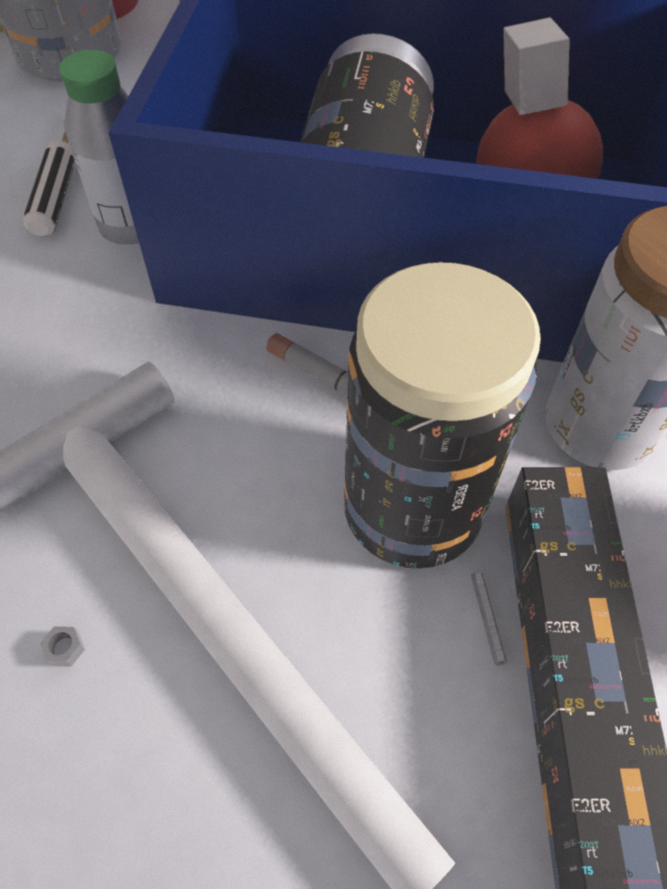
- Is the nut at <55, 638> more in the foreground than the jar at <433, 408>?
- no
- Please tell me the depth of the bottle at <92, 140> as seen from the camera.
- 43.5 cm or so.
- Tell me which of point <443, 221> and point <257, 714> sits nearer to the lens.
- Point <257, 714> sits closer.
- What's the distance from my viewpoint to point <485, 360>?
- It's roughly 26.8 cm from the lens.
